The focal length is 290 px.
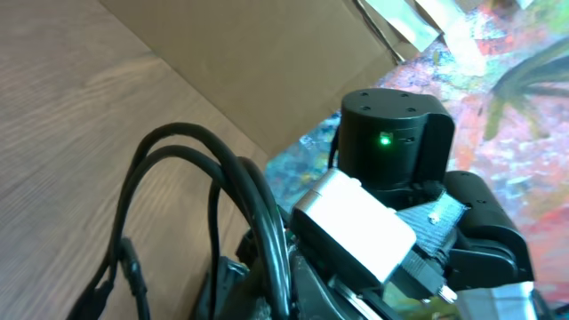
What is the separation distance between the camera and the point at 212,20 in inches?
26.59

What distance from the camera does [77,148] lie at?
45.3cm

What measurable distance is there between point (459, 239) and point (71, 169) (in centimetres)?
49.9

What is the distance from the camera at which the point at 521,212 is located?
879mm

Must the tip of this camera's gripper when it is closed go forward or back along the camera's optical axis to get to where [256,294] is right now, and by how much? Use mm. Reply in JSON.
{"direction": "back", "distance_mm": 31}

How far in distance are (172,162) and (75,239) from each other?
232 millimetres

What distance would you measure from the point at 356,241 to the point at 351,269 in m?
0.016

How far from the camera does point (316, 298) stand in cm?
6.2

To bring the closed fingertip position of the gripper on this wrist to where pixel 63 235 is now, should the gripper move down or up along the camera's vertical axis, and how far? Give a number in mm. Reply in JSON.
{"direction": "down", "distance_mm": 65}

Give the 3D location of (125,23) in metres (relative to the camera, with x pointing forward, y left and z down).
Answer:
(0.705, 0.393, -0.337)

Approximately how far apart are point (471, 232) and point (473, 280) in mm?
36

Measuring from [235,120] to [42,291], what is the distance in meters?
0.570

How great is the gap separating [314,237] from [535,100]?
85.0 centimetres

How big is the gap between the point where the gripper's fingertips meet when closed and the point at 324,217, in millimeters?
23

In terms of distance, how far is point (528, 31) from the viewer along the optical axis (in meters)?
0.612

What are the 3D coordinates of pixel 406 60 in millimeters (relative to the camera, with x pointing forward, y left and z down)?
(664, -280, -232)

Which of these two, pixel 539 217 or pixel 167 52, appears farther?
pixel 539 217

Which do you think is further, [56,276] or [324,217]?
[56,276]

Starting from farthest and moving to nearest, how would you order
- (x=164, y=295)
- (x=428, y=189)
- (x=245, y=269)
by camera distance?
(x=245, y=269) → (x=164, y=295) → (x=428, y=189)

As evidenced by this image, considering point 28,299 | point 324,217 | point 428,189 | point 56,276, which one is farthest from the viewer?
point 56,276

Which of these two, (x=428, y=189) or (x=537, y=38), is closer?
(x=428, y=189)

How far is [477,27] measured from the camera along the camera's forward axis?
2.040ft

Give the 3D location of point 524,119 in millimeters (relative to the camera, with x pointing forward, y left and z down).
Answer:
(725, -606, -104)

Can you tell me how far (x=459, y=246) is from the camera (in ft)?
0.607

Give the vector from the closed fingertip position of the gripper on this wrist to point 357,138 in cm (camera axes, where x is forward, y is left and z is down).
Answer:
(8.2, -4.5, -4.7)

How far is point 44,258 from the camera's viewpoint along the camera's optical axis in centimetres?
35.0

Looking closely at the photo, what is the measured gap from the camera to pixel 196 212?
0.559 meters
